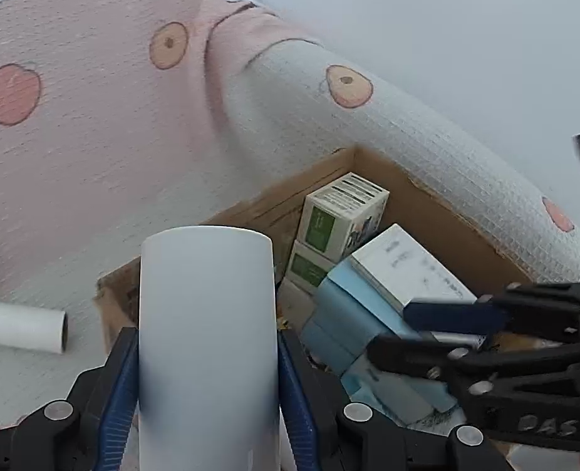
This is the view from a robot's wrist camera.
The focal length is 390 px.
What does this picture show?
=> A gripper holds a white cylinder in front of an open cardboard box containing several smaller boxes.
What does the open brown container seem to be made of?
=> It seems to be made of cardboard.
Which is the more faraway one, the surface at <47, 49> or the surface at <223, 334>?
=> The surface at <47, 49>.
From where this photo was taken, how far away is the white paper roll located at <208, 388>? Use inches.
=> Roughly 3.7 in.
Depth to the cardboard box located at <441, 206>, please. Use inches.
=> Roughly 13.9 in.
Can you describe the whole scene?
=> A black and blue gripper holds a smooth white cylinder near an open cardboard box with small white, green and light blue packages inside. The box rests on a pale fabric with pink areas and round spots, and another white tube lies at the left. Part of another dark mechanical piece, somewhat blurry, reaches in from the right.
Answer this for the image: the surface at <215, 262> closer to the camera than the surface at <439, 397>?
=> Yes.
